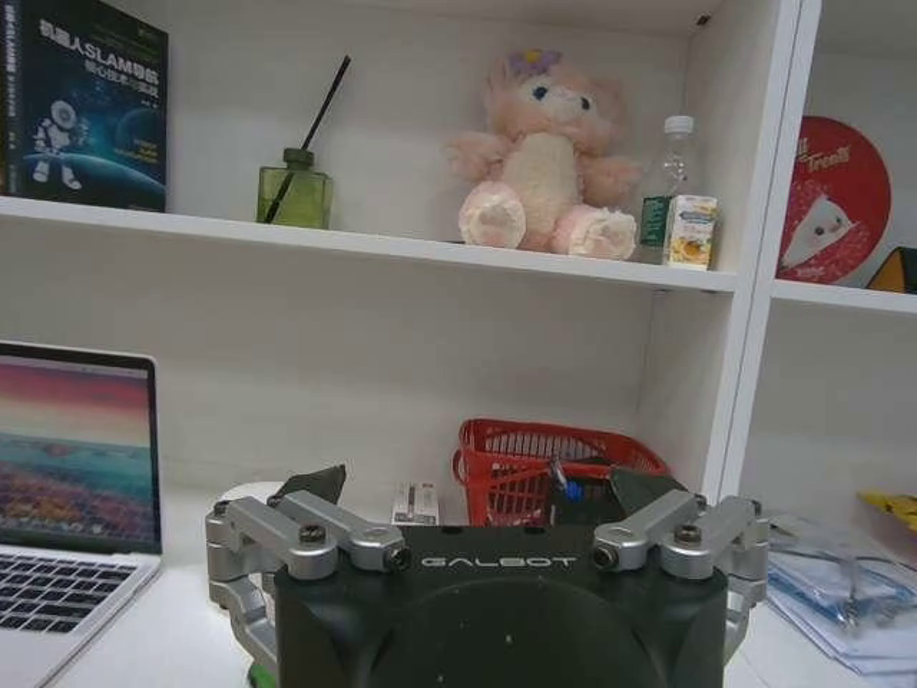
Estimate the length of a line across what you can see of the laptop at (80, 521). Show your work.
Real size ≈ 23.5 cm
Endpoints: (80, 351), (80, 647)
Size in pixels = 647 - 351 = 296 px
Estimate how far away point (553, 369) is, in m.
0.805
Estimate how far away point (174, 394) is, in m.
0.820
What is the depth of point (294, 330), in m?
0.805
